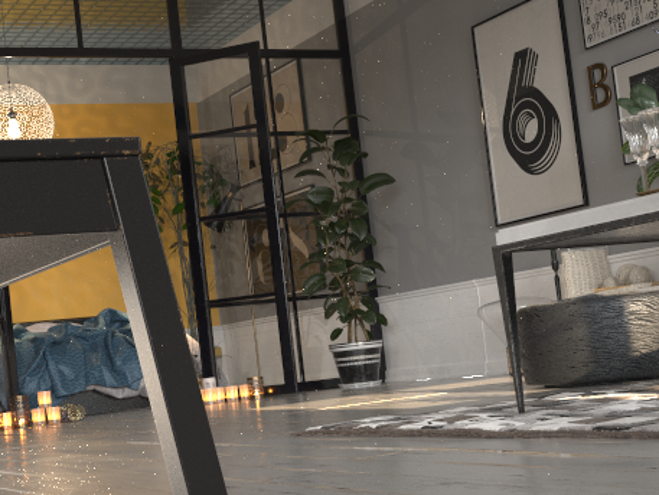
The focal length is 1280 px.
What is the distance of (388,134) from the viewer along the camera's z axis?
884 cm

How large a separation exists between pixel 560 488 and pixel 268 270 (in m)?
6.45

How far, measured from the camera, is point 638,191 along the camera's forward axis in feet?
20.3

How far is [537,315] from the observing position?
16.9ft

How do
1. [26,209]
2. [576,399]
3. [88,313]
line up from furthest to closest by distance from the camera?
1. [88,313]
2. [576,399]
3. [26,209]

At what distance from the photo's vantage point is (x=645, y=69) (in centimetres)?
669

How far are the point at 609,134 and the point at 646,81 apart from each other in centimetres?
40

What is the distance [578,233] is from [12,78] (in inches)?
330

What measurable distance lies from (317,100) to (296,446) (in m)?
5.90

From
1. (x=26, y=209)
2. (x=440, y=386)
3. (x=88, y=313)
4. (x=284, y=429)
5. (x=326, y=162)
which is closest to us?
(x=26, y=209)

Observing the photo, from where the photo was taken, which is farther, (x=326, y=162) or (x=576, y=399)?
(x=326, y=162)

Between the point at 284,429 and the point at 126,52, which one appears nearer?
the point at 284,429

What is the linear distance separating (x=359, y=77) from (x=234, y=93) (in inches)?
44.0

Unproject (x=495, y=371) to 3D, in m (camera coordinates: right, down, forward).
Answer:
(1.01, 0.76, 7.92)

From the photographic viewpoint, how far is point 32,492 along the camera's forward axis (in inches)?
107

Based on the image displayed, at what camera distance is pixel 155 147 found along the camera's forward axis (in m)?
11.3

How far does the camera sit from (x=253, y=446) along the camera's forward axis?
3.53 metres

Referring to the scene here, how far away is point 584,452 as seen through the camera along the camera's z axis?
2392 millimetres

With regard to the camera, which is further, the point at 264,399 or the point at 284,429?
the point at 264,399

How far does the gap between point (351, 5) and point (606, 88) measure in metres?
2.72

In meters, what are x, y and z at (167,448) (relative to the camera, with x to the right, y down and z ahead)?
(-0.15, 0.19, 1.17)

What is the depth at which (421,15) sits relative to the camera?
8416 millimetres

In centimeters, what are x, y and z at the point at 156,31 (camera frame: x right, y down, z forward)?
(-116, -145, 851)
